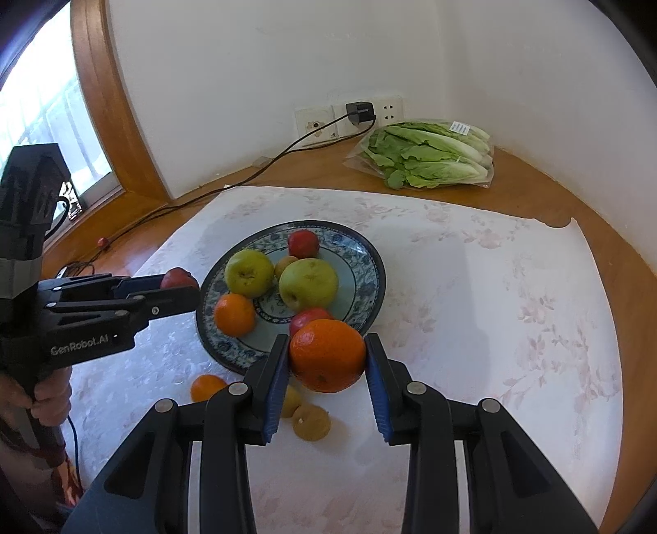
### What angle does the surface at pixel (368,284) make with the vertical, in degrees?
60

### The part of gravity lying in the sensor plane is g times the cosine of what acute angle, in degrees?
44

